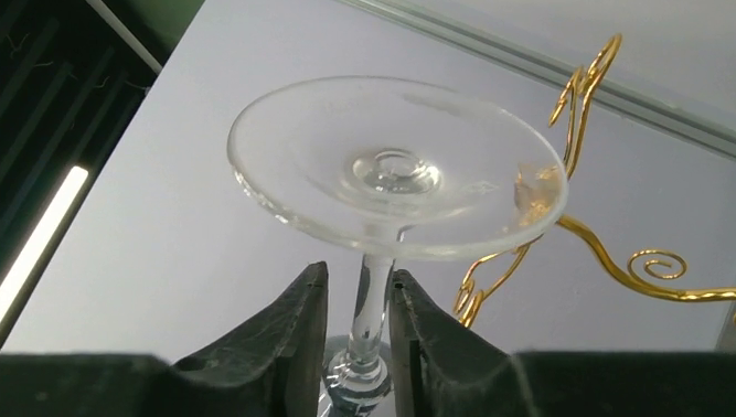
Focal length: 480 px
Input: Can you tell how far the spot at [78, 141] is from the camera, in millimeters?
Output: roughly 2088 millimeters
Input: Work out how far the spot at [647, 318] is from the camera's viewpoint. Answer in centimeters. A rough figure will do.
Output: roughly 69 centimeters
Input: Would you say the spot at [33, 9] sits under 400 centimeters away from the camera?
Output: yes
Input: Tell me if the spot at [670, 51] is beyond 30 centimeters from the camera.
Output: yes
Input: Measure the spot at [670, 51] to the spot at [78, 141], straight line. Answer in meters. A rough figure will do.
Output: roughly 2.22 meters
